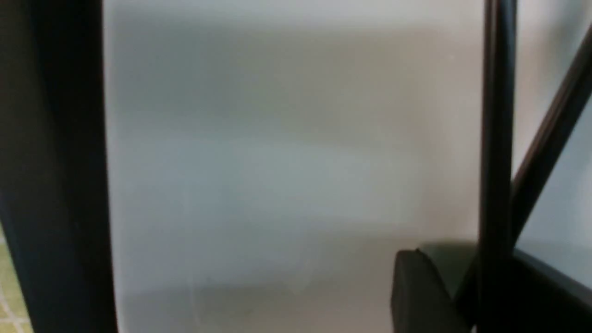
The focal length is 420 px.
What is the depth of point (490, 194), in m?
0.11
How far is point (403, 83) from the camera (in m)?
0.10
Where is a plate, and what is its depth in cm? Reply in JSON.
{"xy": [278, 162], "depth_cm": 11.9}
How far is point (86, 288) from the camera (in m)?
0.14
